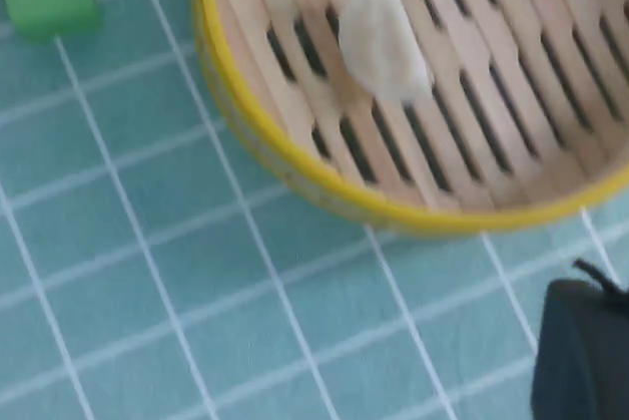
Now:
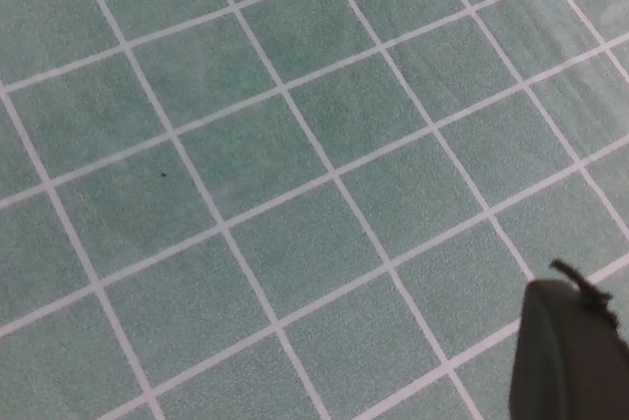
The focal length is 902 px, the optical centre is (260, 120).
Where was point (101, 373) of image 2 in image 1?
out of view
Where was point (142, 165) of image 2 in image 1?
out of view
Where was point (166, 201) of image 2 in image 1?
out of view
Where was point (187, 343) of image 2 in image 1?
out of view
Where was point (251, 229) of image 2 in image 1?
out of view
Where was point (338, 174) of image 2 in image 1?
out of view
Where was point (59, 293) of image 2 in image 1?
out of view
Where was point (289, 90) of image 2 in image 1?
out of view
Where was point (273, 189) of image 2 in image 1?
out of view
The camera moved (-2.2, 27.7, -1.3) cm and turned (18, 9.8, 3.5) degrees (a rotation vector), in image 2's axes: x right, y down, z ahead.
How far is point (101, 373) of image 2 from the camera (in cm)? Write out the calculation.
Match in image 1: out of view, so can't triangulate
Depth by eye ≈ 29.3 cm
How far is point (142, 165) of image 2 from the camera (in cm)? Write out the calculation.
Match in image 1: out of view, so can't triangulate
Depth by eye ≈ 32.8 cm
